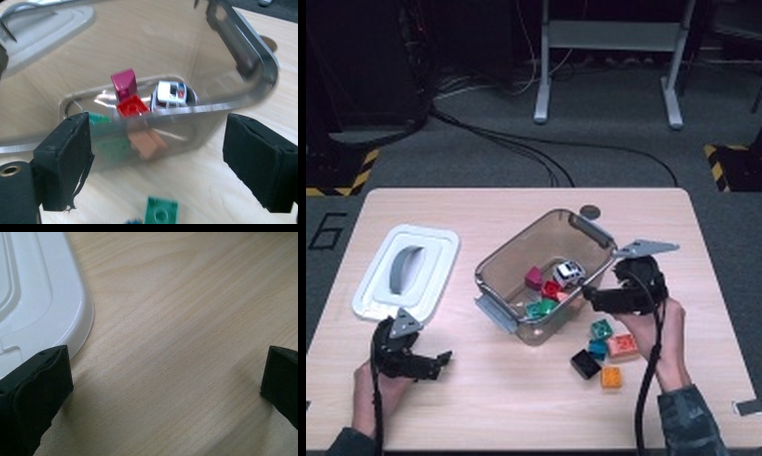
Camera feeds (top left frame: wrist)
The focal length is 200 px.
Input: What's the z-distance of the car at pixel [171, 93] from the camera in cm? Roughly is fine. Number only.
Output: 25
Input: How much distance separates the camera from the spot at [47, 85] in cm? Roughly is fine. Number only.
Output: 28
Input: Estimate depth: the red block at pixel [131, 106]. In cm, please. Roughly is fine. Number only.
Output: 26
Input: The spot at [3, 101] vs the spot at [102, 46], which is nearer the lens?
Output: spot at [3, 101]
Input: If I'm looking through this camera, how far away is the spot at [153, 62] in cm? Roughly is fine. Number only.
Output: 30
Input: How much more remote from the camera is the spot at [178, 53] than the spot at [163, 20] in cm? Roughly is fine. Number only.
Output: 4
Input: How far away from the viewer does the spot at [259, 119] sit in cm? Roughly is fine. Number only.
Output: 27
